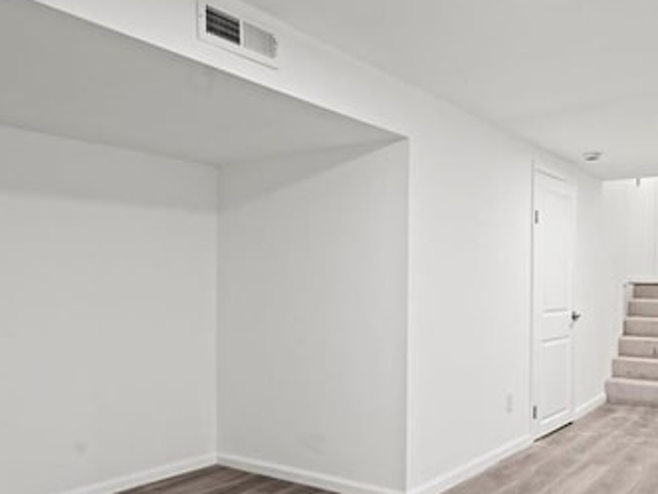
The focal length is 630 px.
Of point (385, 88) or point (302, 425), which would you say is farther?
point (302, 425)

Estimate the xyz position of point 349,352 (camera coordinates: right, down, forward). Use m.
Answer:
(0.14, 0.62, 3.70)

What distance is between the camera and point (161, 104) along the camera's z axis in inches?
116

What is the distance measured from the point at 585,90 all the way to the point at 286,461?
2865 millimetres

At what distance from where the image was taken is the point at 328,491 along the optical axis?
374 cm

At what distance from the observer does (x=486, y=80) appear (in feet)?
10.8

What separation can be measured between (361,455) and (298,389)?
0.61 metres

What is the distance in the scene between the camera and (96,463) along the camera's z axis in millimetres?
3750

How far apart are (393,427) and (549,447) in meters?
1.77

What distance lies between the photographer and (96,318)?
3807 millimetres

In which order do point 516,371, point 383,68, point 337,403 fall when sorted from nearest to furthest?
point 383,68, point 337,403, point 516,371

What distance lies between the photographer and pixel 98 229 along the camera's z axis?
3.83 meters

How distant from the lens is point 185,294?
14.1ft

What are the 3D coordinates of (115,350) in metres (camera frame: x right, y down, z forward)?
(-1.24, 0.62, 3.90)

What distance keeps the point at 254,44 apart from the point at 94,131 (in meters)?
1.36

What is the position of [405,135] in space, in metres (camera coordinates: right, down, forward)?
(0.43, -0.60, 3.42)

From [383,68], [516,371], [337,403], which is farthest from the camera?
[516,371]

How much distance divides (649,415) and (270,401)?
12.1ft

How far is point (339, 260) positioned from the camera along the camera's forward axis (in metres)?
3.77

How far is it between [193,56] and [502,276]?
2720 mm

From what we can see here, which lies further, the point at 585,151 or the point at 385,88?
the point at 585,151

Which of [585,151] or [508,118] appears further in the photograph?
[585,151]

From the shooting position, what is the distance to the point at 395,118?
3.33 m
